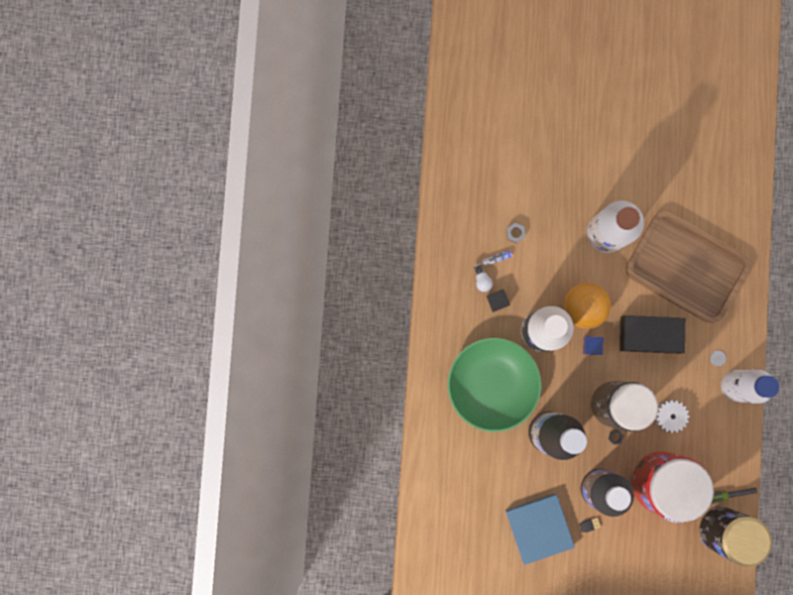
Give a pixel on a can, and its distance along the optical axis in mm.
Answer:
[736, 535], 1454 mm

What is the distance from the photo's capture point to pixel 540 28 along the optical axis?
64.11 inches

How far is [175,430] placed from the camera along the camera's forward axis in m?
2.46

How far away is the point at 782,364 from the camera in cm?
246.5

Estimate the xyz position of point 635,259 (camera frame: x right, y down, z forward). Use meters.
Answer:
(0.349, -0.056, 1.590)

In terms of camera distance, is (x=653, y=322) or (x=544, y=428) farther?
(x=653, y=322)

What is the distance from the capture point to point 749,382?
148.1 cm

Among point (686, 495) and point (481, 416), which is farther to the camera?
point (481, 416)

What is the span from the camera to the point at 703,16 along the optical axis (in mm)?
1630

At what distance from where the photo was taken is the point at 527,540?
5.094ft

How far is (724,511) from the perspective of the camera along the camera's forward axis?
1.53 meters

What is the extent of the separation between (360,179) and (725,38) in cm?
104.8

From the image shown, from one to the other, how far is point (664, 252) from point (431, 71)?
43.6cm

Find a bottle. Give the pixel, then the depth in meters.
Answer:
[607, 492], 1.463 meters

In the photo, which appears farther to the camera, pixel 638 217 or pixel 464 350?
pixel 464 350

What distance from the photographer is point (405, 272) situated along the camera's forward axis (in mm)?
2480

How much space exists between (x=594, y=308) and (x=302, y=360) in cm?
67.8

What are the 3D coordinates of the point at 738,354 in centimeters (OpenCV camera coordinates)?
(50.1, 8.3, 159.3)

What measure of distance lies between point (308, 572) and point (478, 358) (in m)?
1.05
